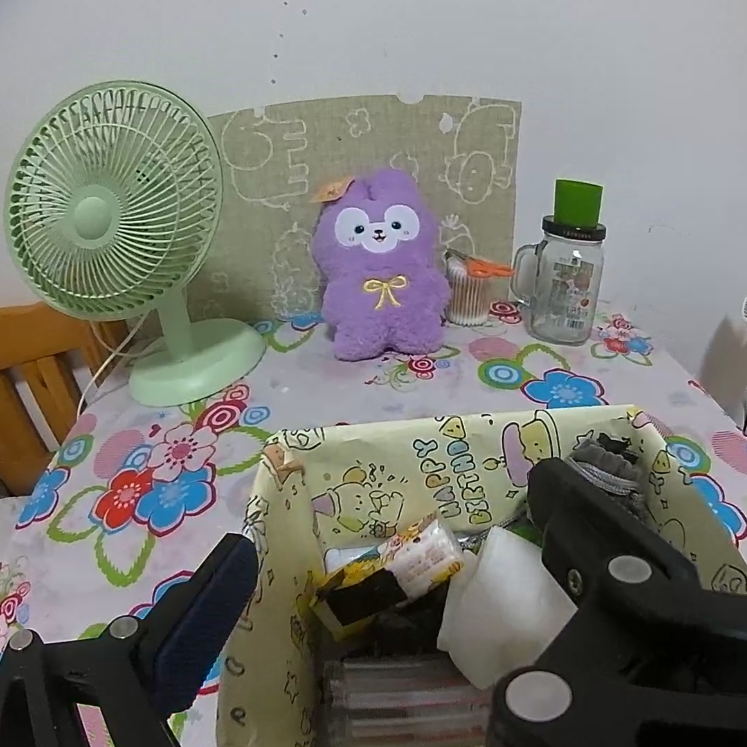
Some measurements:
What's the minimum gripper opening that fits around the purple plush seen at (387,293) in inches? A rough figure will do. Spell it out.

five inches

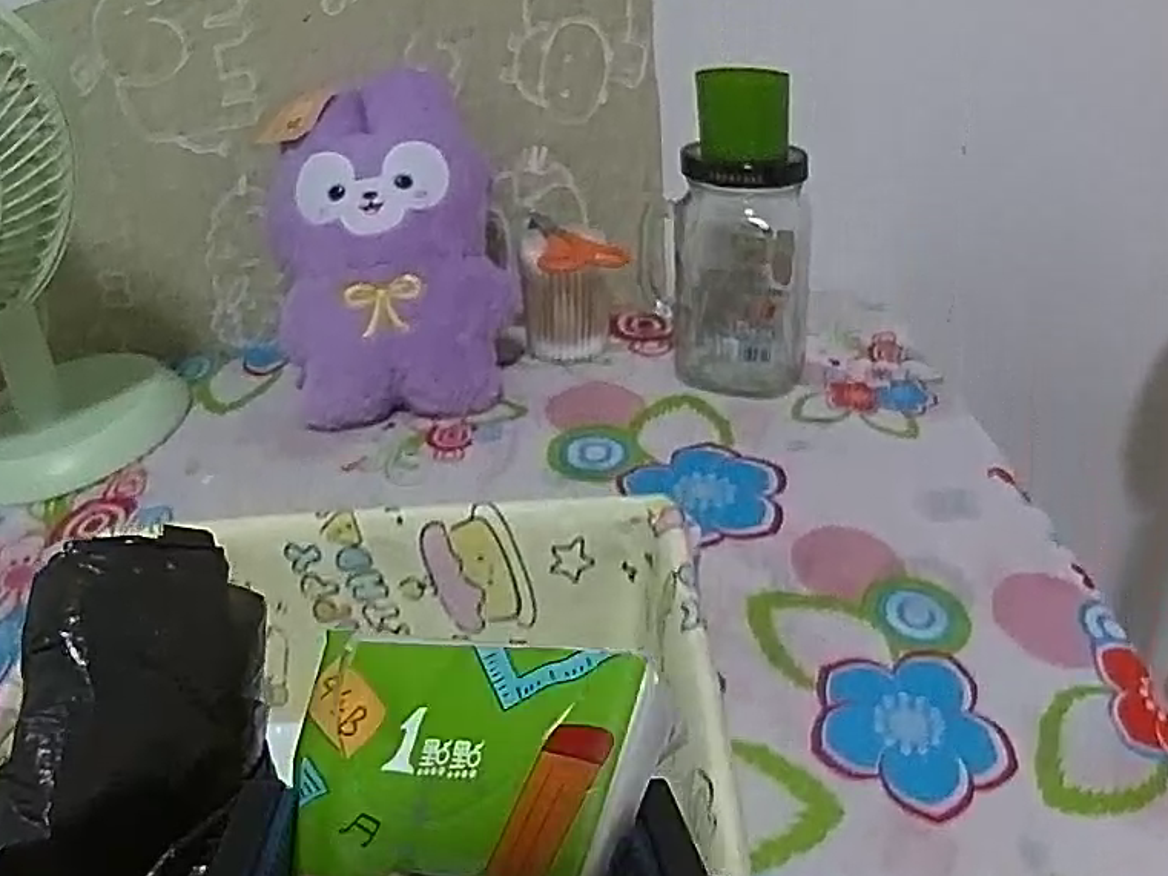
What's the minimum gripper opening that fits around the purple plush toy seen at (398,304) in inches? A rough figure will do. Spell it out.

five inches

